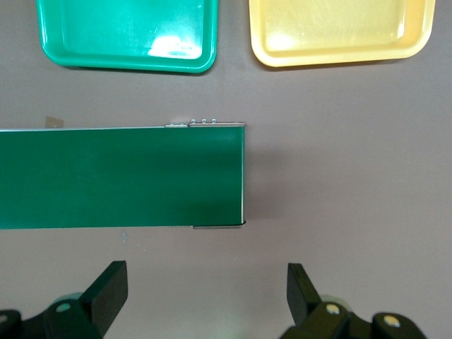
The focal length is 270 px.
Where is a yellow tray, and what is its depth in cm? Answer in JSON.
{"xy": [339, 32], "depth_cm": 41.7}
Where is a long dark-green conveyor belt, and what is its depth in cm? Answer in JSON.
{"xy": [121, 177], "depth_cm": 39.5}
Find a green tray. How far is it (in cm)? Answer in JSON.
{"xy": [128, 36], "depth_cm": 41.2}
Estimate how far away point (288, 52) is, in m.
0.42
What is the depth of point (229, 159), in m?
0.40
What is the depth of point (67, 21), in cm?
40.6
